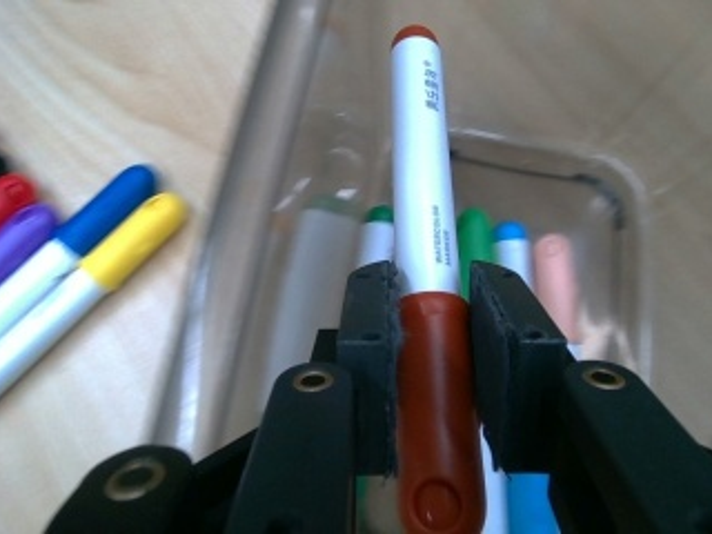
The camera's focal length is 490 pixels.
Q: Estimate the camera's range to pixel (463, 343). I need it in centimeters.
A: 9.3
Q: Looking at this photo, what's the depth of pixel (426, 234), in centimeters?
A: 10.3
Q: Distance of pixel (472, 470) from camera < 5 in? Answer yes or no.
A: Yes.
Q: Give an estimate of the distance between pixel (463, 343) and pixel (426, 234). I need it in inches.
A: 1.0
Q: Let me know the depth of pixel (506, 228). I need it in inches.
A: 7.8
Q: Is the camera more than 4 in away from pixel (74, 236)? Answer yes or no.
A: Yes.
